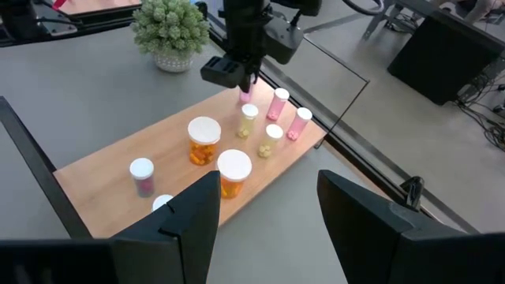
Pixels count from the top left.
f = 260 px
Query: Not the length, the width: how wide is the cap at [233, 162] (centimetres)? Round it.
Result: 4 cm
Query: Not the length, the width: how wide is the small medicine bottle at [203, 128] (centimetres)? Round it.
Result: 4 cm
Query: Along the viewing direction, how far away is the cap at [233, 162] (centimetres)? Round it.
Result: 33 cm
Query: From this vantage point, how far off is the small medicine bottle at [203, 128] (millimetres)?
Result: 353 mm
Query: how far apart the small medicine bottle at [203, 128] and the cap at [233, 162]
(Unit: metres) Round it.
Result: 0.06 m
